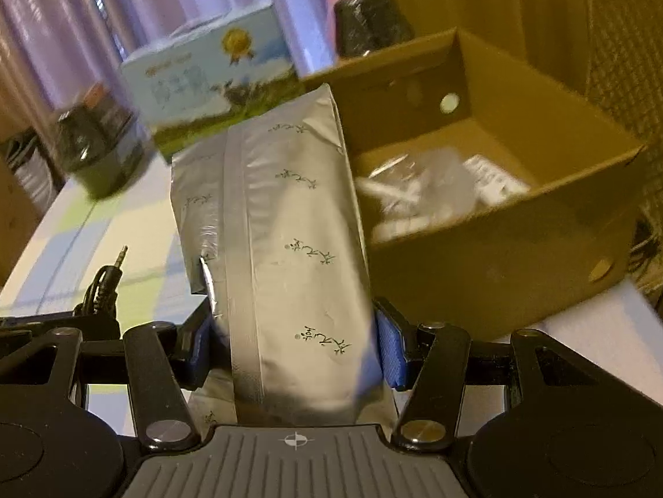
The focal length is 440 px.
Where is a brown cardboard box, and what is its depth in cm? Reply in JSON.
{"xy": [498, 270], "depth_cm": 25.5}
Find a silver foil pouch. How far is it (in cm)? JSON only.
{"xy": [262, 196], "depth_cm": 14.3}
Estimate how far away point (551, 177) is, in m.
0.385
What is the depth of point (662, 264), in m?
0.586
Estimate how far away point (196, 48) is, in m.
0.640
